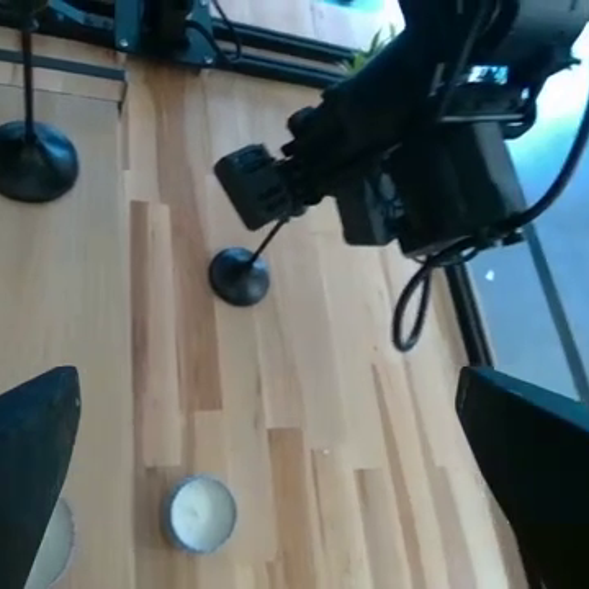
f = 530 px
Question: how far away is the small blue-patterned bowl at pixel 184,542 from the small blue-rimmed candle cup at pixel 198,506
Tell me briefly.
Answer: My estimate is 1.3 inches.

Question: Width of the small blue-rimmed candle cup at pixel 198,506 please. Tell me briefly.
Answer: Maybe 2.5 inches.

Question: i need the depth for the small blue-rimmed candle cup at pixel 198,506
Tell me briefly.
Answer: Looks like 17.8 inches.

